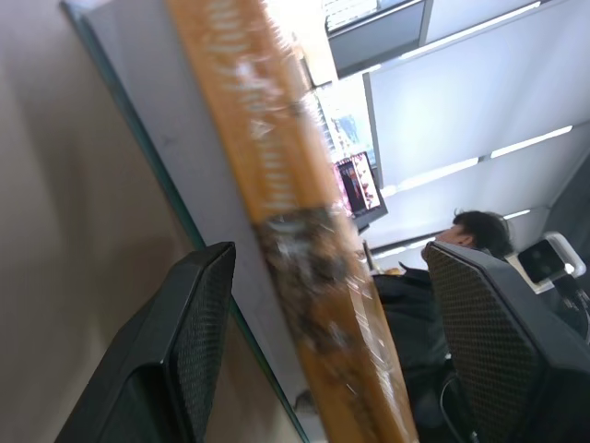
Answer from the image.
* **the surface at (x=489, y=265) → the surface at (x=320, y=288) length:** 4.0 centimetres.
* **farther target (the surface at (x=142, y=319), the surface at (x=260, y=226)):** The surface at (x=260, y=226).
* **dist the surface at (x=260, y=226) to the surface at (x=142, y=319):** 3.9 centimetres.
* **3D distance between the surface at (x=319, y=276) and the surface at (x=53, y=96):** 8.3 centimetres.
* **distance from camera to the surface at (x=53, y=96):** 9.3 centimetres.
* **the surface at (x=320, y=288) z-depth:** 9.3 centimetres.
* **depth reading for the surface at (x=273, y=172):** 9.3 centimetres.
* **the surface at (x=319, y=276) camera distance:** 9.3 centimetres.
